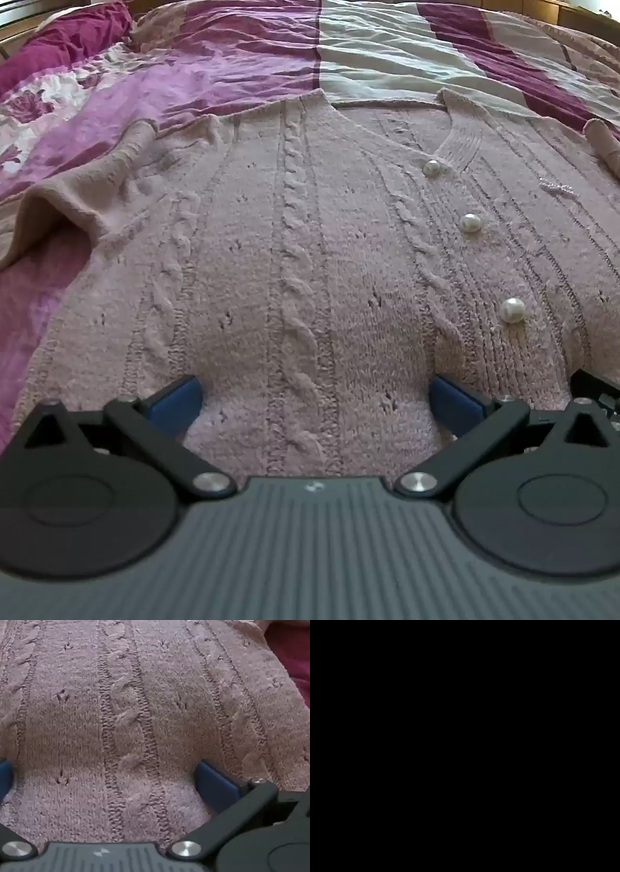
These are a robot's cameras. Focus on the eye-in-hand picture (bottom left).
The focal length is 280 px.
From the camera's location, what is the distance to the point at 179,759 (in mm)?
147

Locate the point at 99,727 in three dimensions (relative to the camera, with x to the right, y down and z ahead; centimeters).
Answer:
(-2.9, -1.0, 14.9)

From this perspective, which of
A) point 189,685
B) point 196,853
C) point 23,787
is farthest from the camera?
point 189,685

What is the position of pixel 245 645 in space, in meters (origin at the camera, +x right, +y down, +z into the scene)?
(0.072, -0.074, 0.204)

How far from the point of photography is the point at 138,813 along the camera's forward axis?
0.128 meters

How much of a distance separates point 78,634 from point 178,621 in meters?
0.084

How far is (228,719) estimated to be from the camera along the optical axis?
0.529ft

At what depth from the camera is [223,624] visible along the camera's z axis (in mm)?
224

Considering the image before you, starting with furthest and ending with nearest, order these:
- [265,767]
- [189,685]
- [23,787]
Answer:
[189,685], [265,767], [23,787]

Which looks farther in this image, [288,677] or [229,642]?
[229,642]

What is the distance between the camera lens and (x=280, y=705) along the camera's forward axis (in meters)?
0.165

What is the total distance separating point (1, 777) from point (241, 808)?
3.86 inches

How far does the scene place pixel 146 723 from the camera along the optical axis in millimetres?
155

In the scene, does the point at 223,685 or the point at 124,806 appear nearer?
the point at 124,806

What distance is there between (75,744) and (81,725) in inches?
0.46

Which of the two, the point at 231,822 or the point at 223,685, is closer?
the point at 231,822

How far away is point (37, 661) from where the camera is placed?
0.175 metres

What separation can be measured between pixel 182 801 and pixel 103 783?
3.8 centimetres

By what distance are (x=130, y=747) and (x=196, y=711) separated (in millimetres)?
45

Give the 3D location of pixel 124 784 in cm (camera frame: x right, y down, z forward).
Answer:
(-1.4, 1.8, 13.6)

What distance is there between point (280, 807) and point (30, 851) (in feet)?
0.234

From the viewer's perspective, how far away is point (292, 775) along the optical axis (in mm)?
145

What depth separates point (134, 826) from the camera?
123 mm
